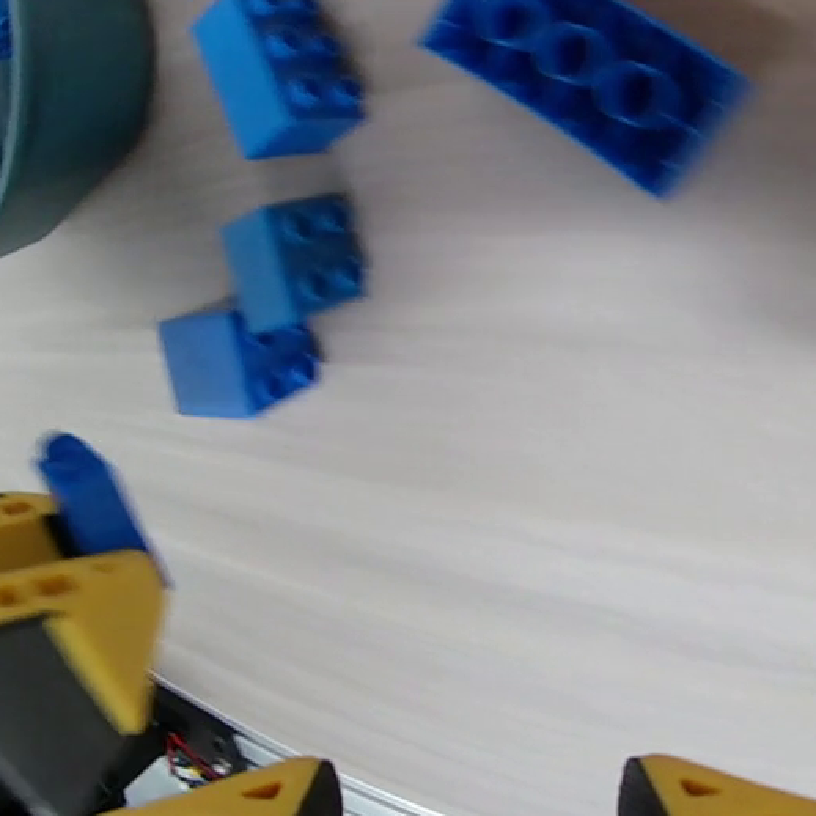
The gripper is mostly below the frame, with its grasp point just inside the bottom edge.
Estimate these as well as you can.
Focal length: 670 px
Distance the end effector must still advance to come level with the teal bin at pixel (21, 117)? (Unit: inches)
4.2
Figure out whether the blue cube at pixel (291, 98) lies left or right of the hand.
left
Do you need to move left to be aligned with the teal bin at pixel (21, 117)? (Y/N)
Y.
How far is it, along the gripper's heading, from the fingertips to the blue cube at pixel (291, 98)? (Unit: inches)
4.0
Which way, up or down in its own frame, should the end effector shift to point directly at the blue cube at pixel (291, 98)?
up
